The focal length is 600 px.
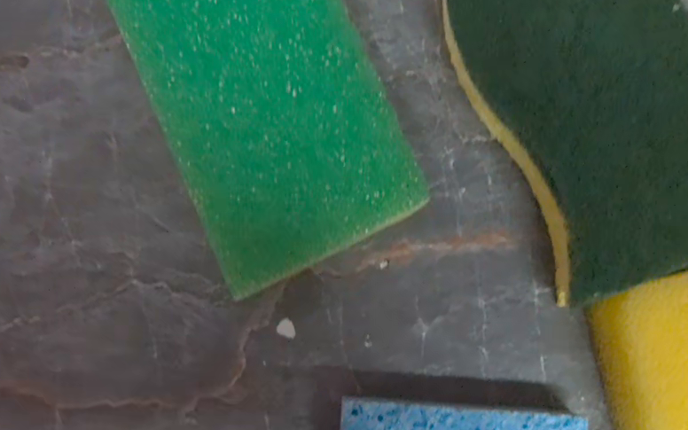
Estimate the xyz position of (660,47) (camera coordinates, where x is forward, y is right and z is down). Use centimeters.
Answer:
(19.2, 9.7, -4.7)

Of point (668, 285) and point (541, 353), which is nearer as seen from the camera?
point (668, 285)

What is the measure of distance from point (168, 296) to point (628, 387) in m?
0.147

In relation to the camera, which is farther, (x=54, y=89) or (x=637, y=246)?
(x=54, y=89)

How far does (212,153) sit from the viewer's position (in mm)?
183

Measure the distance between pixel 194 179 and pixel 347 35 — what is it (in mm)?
63

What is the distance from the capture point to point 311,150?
0.185 meters

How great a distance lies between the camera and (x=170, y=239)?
0.652 feet

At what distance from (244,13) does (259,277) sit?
0.249 feet

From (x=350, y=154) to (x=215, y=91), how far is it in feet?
0.147

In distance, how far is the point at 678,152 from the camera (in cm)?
18.7

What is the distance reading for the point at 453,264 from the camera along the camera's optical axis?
202mm

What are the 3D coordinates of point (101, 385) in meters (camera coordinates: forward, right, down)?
(0.190, -0.080, 0.053)

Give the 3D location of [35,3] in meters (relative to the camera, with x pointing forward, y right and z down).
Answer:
(0.210, -0.105, -0.066)

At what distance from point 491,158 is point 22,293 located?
162 mm

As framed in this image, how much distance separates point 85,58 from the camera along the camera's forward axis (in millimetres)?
208

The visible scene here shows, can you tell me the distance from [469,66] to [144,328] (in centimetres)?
13.0

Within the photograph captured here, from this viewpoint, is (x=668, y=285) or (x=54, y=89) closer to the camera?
(x=668, y=285)

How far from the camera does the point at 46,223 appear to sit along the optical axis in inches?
7.79

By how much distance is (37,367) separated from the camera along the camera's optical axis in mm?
190

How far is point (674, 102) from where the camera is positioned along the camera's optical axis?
0.190 meters
